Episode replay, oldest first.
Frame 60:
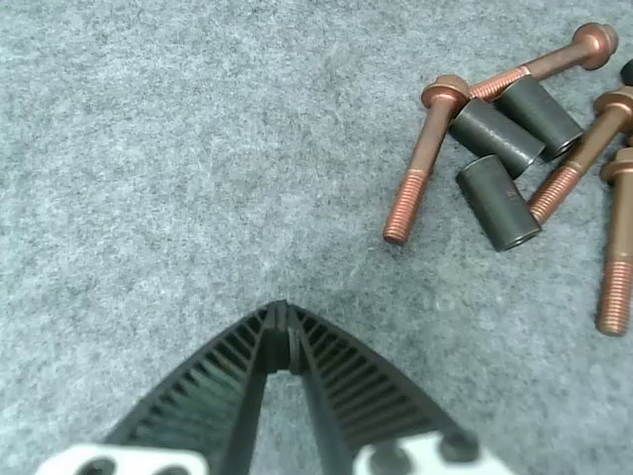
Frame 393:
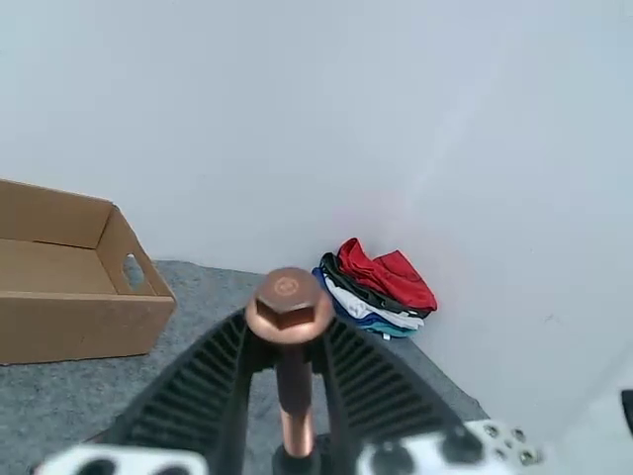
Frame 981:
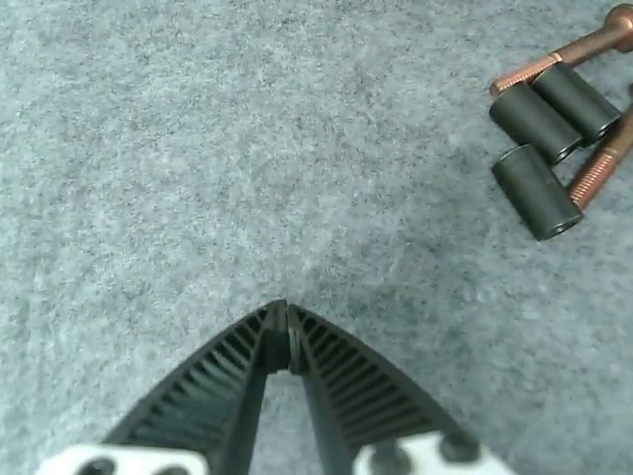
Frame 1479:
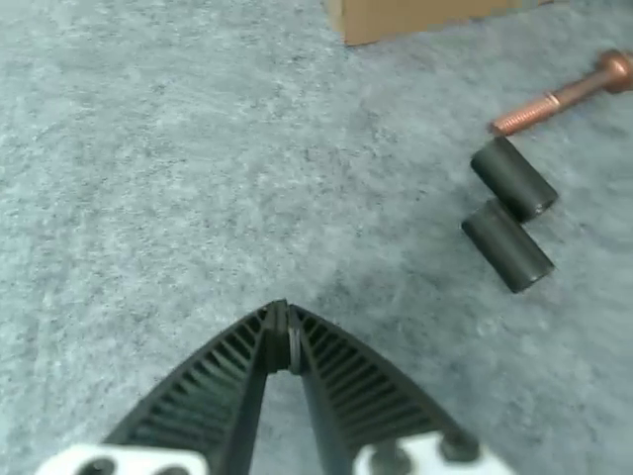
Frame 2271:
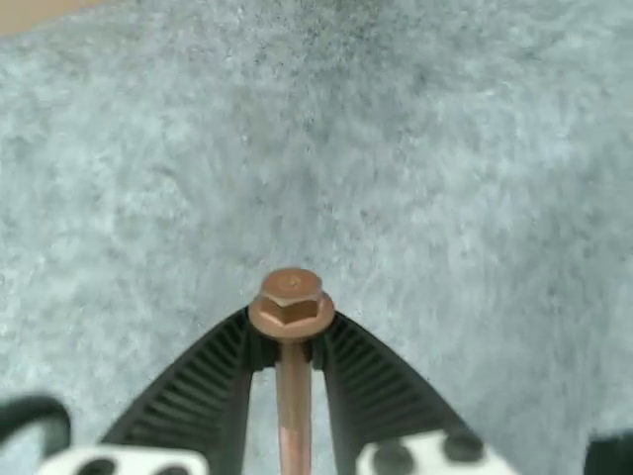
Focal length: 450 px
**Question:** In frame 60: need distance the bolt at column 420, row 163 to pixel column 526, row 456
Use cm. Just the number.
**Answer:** 11.0

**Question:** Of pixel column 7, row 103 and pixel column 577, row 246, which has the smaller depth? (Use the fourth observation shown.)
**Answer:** pixel column 577, row 246

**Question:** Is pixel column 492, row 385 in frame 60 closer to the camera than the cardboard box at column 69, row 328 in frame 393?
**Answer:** Yes.

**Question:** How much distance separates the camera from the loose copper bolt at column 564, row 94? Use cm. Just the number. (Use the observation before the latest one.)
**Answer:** 20.4

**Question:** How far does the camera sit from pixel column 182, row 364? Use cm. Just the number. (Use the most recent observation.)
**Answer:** 9.9

